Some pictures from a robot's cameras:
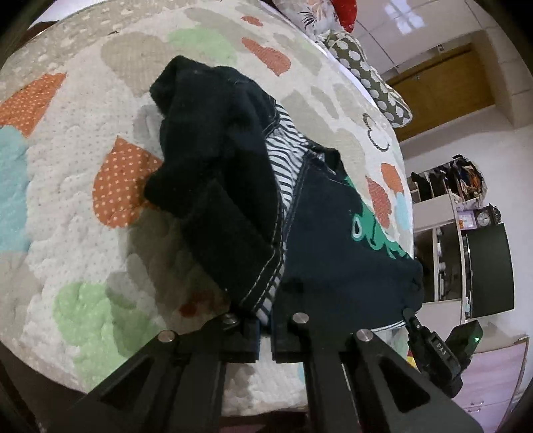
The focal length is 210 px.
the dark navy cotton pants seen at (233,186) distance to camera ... 102 mm
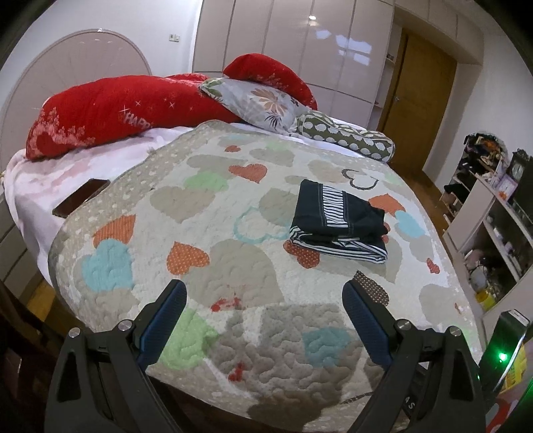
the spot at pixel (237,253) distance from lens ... 287 mm
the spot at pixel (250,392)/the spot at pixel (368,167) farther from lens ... the spot at pixel (368,167)
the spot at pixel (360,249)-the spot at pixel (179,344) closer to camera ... the spot at pixel (179,344)
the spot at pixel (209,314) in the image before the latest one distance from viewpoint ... 116 mm
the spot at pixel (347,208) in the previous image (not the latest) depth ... 198 mm
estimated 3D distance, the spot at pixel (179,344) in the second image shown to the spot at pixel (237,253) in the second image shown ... 148 mm
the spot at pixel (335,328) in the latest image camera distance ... 215 mm
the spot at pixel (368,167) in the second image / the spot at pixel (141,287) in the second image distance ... 725 mm
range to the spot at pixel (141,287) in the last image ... 214 mm
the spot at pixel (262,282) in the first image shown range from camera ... 95 mm
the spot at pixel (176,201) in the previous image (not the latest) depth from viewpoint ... 99 mm
